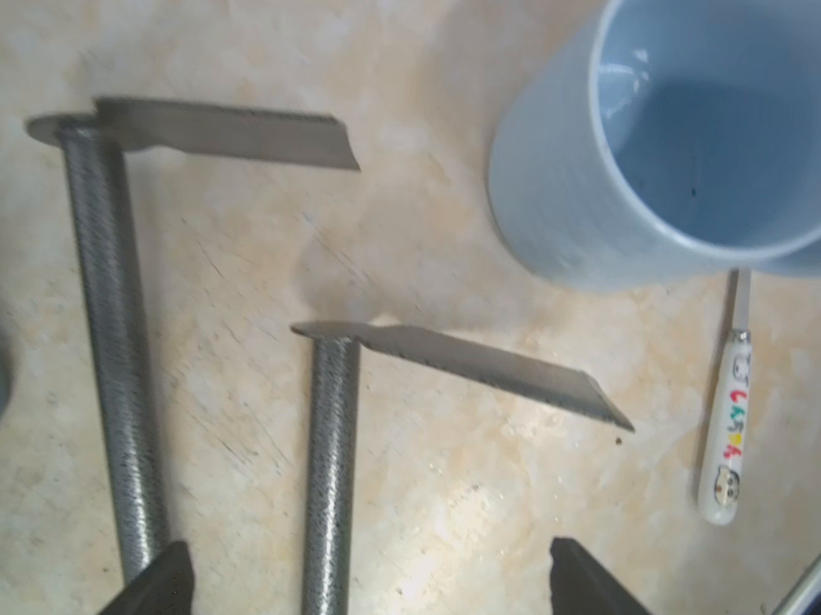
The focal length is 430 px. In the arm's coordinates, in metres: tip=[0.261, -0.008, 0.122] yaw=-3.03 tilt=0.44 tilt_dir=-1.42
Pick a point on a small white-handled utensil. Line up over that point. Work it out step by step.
Small white-handled utensil: at (725, 429)
Going straight down, the gripper lands at: (382, 409)
Error right in the image ≈ 0.160 m
Error up in the image ≈ -0.005 m
Image right, in the arm's axes = (cos(yaw), sin(yaw)) = (cos(-3.03), sin(-3.03)) = (-0.994, -0.111)
Image up, in the arm's axes = (-sin(yaw), cos(yaw)) = (0.111, -0.994)
Move = error right × image right + error up × image up = 0.160 × (-0.994, -0.111) + (-0.005) × (0.111, -0.994) = (-0.160, -0.013) m
Goal = tip + move = (0.261, -0.008) + (-0.160, -0.013) = (0.101, -0.021) m
Length of the move = √((-0.160)² + (-0.013)²) = 0.161 m
Already lined up (within 0.02 m)? 0.161 ≥ 0.02, so no
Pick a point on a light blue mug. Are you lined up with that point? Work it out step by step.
Light blue mug: at (729, 133)
Going straight down, the gripper lands at: (382, 409)
Error right in the image ≈ 0.137 m
Error up in the image ≈ 0.113 m
Image right, in the arm's axes = (cos(yaw), sin(yaw)) = (cos(-3.03), sin(-3.03)) = (-0.994, -0.111)
Image up, in the arm's axes = (-sin(yaw), cos(yaw)) = (0.111, -0.994)
Move = error right × image right + error up × image up = 0.137 × (-0.994, -0.111) + 0.113 × (0.111, -0.994) = (-0.124, -0.128) m
Goal = tip + move = (0.261, -0.008) + (-0.124, -0.128) = (0.137, -0.136) m
Length of the move = √((-0.124)² + (-0.128)²) = 0.178 m
Lined up (within 0.02 m)? 0.178 ≥ 0.02, so no
